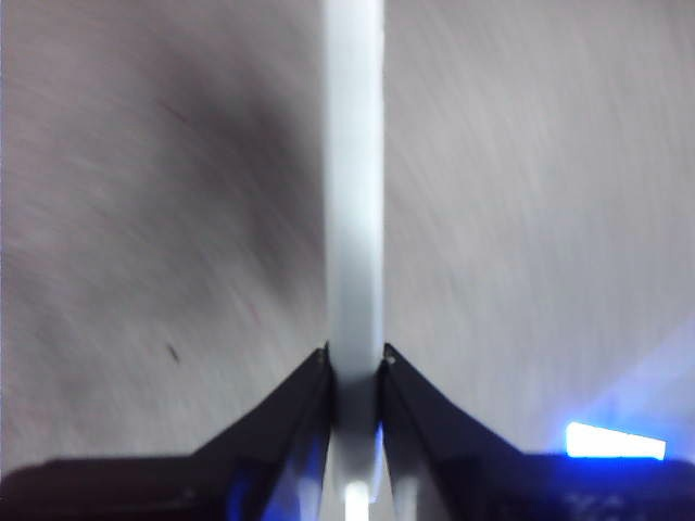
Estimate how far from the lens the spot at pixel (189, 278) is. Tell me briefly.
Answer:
25.1cm.
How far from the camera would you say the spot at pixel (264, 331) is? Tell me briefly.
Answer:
It's roughly 25.1cm from the lens.
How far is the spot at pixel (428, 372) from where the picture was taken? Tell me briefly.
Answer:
The depth is 25.7cm.
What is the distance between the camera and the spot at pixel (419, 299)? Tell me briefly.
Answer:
The spot at pixel (419, 299) sits about 26.1cm away.
